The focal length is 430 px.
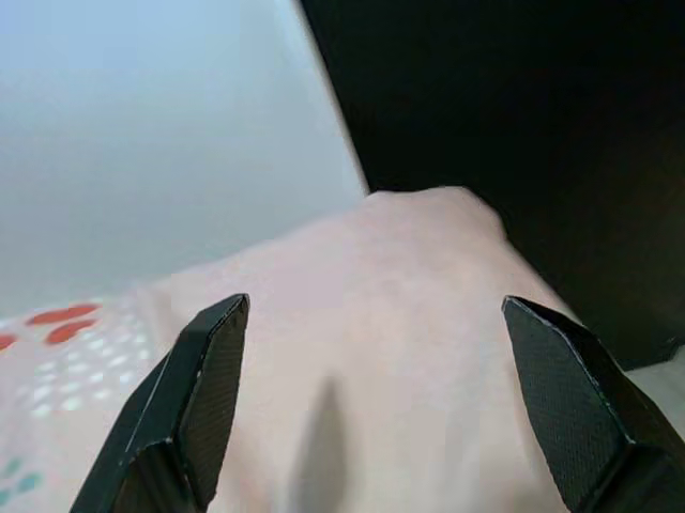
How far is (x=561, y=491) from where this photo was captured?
0.08m

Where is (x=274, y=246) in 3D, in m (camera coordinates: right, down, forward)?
(-0.046, -0.003, 0.292)

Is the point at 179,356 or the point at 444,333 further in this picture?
the point at 444,333

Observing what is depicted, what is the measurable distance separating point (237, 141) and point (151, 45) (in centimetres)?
10.0

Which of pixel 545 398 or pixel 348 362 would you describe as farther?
pixel 348 362

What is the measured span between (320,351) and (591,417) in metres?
0.14

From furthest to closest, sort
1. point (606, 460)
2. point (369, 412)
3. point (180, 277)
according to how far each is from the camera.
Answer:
point (180, 277) > point (369, 412) > point (606, 460)

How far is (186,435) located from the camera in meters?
0.07

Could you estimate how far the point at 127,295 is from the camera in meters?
0.28

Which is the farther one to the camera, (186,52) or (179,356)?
(186,52)

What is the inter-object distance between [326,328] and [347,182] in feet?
0.58

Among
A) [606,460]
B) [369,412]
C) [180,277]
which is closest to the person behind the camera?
[606,460]

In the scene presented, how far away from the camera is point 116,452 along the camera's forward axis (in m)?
0.06

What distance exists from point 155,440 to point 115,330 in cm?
21.8

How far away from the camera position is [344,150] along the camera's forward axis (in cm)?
35.7

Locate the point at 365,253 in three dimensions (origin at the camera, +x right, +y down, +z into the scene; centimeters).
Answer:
(1.3, 0.1, 25.3)

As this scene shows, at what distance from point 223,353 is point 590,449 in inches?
2.76

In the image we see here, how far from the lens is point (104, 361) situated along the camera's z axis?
23.6 cm

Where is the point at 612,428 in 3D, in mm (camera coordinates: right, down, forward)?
(43, 28, 68)

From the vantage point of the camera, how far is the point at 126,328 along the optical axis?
0.25 meters

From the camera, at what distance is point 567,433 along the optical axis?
3.21 inches

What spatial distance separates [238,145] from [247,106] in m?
0.03

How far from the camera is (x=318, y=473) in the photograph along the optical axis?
0.16 m
